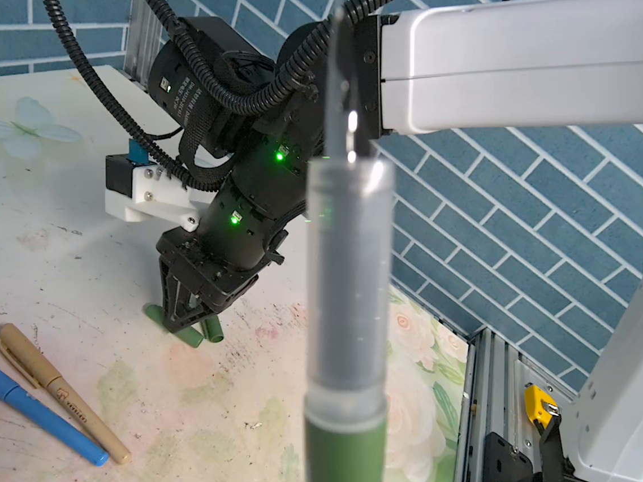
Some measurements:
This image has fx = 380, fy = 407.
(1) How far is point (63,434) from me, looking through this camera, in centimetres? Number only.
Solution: 26.3
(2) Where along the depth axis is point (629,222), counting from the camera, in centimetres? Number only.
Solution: 49.3
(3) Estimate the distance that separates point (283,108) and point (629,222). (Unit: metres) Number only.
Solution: 0.505
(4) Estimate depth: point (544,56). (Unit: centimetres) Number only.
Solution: 19.0
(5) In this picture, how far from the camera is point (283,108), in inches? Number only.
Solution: 9.2
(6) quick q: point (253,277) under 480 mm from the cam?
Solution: Yep
